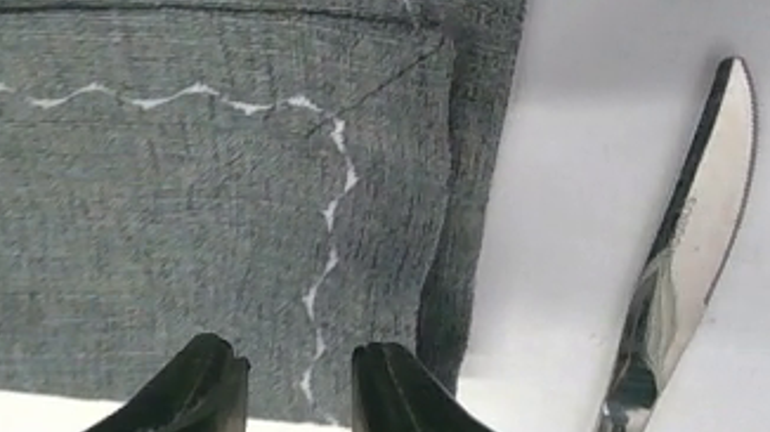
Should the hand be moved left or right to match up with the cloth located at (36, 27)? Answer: left
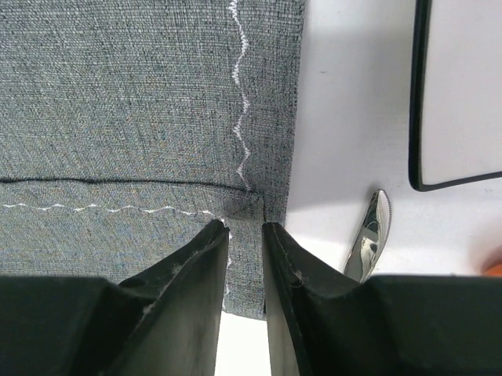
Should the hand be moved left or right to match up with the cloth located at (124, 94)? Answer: left
